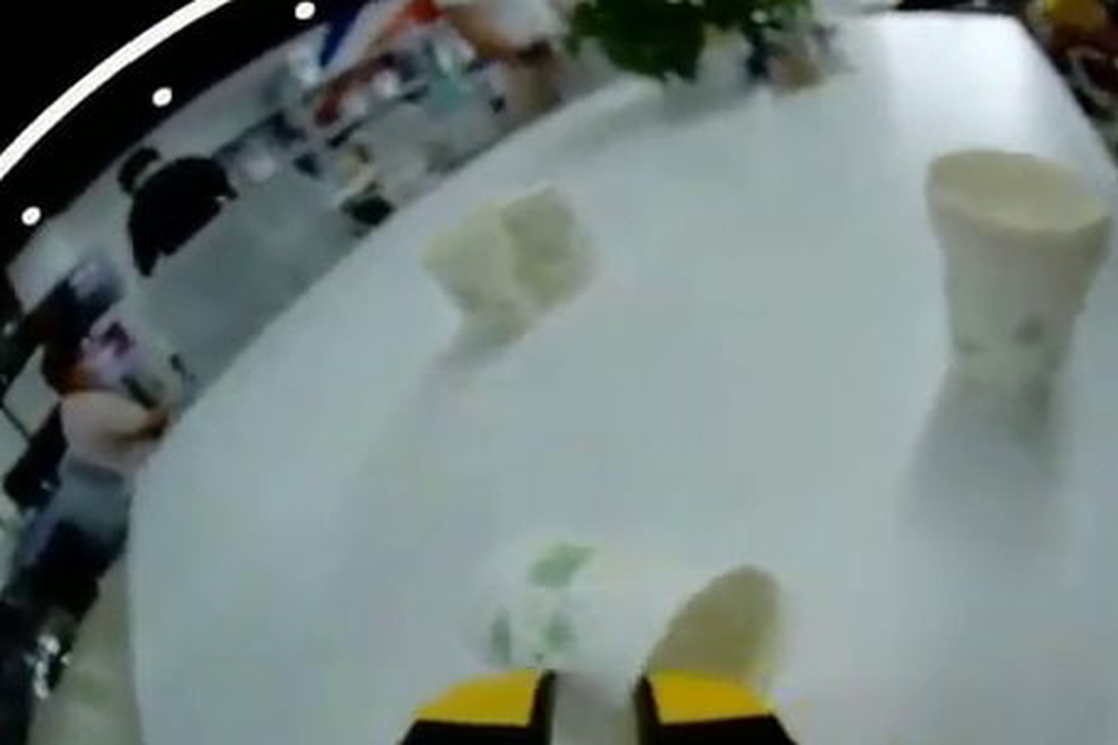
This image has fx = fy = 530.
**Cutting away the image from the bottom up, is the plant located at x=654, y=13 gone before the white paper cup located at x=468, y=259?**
no

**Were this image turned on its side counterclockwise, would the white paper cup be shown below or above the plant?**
below

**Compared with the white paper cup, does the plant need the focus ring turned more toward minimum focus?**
no

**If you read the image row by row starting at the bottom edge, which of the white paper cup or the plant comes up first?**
the white paper cup

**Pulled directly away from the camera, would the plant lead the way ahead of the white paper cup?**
yes

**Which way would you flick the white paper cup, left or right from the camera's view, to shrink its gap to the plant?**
right

